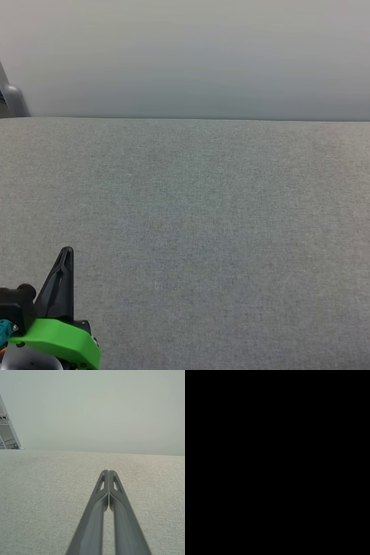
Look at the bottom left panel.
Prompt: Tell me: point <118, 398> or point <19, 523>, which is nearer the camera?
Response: point <19, 523>

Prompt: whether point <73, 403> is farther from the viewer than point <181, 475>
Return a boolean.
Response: true

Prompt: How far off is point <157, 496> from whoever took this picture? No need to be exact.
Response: about 26 centimetres

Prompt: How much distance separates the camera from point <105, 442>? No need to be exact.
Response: about 68 centimetres

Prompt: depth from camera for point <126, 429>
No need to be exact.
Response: about 60 centimetres

